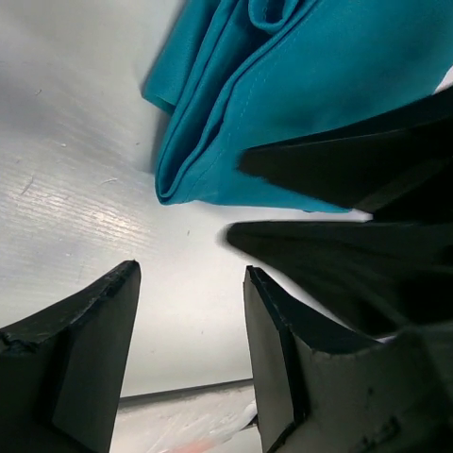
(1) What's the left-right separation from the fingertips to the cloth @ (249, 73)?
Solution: Right 1.1 inches
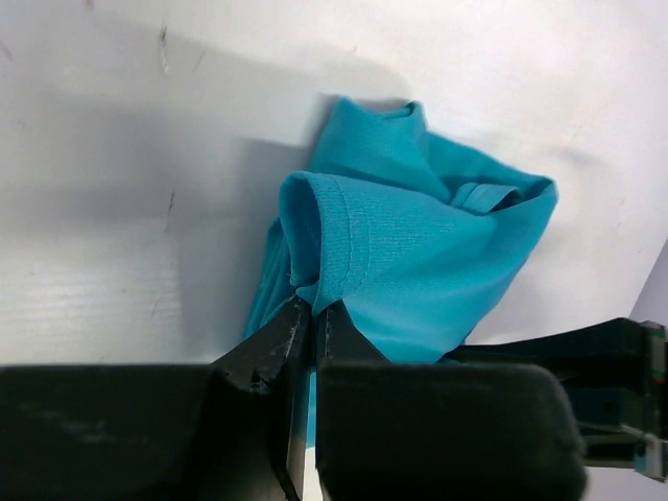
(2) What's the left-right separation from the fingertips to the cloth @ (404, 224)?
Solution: Right 1.3 inches
